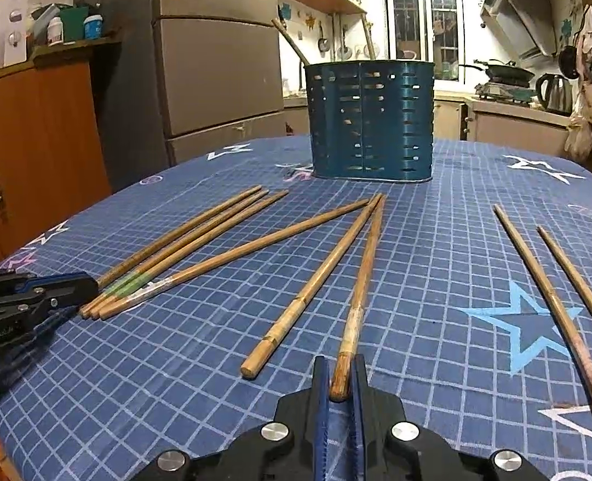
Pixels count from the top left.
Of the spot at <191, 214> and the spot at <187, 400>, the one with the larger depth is the spot at <191, 214>.
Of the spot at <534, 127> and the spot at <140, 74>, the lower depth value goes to the spot at <140, 74>.
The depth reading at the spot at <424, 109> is 13.0 in.
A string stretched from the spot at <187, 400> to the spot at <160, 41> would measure 35.6 in.
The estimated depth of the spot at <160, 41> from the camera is 28.6 in.
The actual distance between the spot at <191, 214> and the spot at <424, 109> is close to 10.6 in.
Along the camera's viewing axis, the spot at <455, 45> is 106.1 in out.
